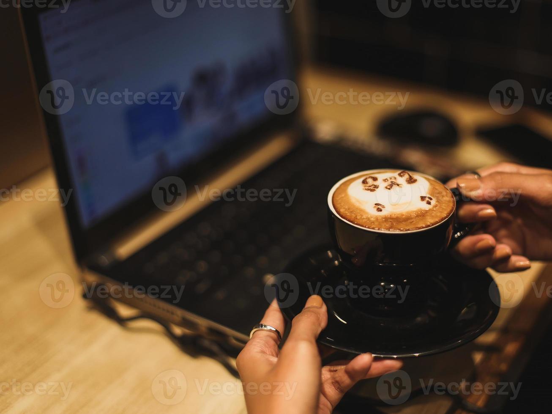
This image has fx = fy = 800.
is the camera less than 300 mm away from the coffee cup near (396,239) no
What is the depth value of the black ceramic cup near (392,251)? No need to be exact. About 547 mm from the camera.
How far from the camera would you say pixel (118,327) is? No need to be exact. Approximately 657 mm.
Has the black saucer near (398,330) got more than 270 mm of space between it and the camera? yes
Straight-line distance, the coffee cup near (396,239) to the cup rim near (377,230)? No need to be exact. Around 14 mm.
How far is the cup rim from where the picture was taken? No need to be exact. Maybe 541 mm.
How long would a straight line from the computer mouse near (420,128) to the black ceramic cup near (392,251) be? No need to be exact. Estimated: 389 mm.
